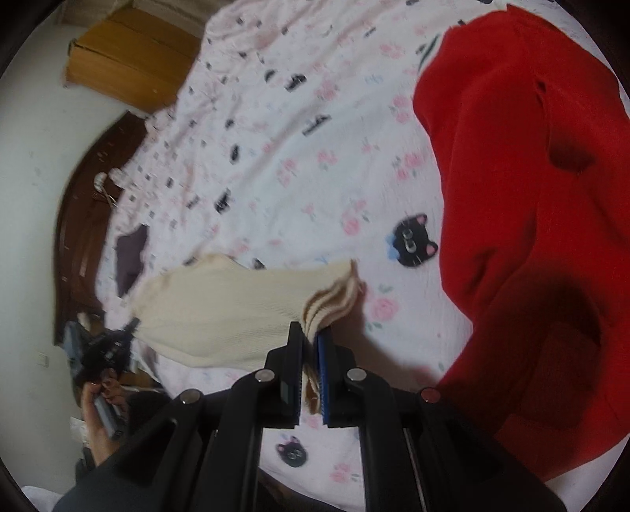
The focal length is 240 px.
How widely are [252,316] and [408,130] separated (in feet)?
0.62

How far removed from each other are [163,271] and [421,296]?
0.47 meters

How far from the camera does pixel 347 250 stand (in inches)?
6.38

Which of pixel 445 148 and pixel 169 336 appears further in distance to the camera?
pixel 169 336

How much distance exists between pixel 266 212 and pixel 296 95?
174 mm

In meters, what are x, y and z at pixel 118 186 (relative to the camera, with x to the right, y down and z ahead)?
(-1.276, -0.533, 1.198)

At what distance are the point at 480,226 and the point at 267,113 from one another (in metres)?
0.32

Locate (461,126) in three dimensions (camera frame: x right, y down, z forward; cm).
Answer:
(7.0, -6.4, 8.1)

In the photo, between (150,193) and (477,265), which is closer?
(477,265)

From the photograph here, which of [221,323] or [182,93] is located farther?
[182,93]

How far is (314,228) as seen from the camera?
192mm

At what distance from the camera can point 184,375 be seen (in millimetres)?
260

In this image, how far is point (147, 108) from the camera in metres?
1.29

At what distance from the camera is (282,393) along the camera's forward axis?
7.6cm

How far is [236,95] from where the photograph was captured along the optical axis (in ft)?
1.44

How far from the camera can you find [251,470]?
43mm

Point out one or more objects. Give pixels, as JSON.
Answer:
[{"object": "red garment", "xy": [531, 220]}]

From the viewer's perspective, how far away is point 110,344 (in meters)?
0.31
